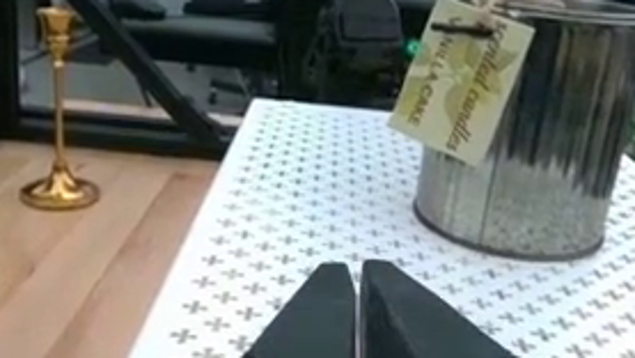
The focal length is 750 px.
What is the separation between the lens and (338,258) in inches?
10.32

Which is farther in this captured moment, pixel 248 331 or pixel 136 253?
pixel 136 253

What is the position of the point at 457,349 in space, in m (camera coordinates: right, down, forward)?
(0.014, 0.017, 0.077)

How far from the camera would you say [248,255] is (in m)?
0.259

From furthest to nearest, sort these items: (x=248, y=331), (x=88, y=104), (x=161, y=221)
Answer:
(x=88, y=104)
(x=161, y=221)
(x=248, y=331)

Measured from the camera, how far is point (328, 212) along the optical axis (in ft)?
0.985

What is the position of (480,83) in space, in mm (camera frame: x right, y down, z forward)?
(55, -32, 252)

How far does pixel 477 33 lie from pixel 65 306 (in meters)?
0.341

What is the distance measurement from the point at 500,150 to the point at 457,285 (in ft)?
0.166

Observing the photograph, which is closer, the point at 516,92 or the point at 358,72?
the point at 516,92

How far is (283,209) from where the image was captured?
29.9 cm

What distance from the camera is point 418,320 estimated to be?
0.084m

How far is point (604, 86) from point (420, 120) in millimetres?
62

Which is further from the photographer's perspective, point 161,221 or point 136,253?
point 161,221

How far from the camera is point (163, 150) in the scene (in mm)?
780

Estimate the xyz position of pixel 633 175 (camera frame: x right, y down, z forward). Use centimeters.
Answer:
(15.6, -0.2, 37.1)

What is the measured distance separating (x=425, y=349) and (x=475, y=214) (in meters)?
0.202

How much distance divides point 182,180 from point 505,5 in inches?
20.02

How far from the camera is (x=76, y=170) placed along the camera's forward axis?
0.714 meters

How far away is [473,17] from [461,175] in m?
0.057

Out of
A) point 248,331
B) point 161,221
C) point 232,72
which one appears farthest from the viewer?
point 232,72

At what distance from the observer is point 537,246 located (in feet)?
0.893

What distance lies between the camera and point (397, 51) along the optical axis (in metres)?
0.737
